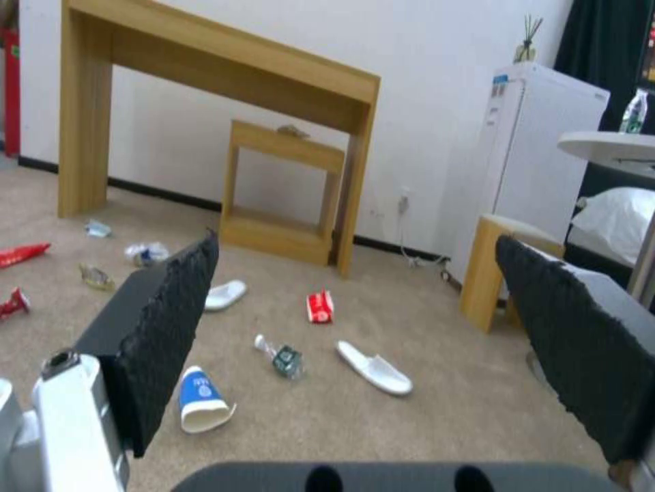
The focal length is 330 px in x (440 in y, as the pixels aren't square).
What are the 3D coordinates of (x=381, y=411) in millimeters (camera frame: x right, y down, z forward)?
(153, 354, 933)

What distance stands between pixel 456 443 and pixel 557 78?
159.2 centimetres

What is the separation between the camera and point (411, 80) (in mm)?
2208

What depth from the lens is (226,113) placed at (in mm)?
2110

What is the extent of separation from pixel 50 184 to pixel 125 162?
1.289 ft

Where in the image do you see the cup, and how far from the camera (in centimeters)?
[200, 402], 71.6 centimeters

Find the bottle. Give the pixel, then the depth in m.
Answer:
(281, 355), 0.962 m

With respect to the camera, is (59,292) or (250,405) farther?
(59,292)

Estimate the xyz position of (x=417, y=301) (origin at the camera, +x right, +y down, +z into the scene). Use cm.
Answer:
(48.0, 22.1, 174.1)

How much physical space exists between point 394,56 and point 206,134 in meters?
1.295

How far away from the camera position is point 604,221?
229.7 centimetres

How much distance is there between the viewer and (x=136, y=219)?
67.22 inches

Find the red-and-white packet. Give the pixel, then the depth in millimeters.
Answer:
(320, 305), 1309 millimeters

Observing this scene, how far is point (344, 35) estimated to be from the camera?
6.876 ft

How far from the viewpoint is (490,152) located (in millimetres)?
1884

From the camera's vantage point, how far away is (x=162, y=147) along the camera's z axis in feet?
6.839

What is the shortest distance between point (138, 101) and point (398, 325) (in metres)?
1.848

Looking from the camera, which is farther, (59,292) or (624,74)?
(624,74)

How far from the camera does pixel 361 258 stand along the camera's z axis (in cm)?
211.6

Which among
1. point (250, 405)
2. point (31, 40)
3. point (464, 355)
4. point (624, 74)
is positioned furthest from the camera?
point (624, 74)
